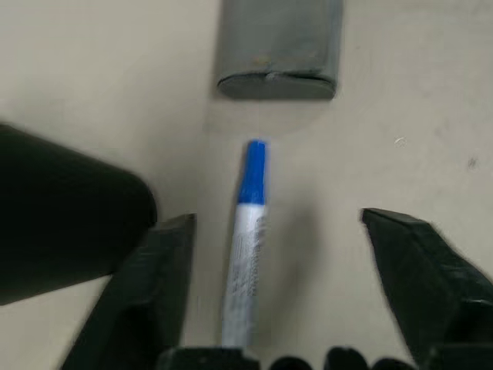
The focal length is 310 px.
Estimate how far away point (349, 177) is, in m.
0.141
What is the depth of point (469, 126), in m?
0.131
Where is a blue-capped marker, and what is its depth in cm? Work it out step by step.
Pixel: (240, 297)
Endpoints: (233, 242), (260, 245)
Span in the image = √((260 - 233)² + (245 - 242)²) = 27 px
Real span ≈ 1.2 cm
Depth = focal length × real span / span in the image = 310 × 1.2 / 27 = 13.8 cm
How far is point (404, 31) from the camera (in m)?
0.141
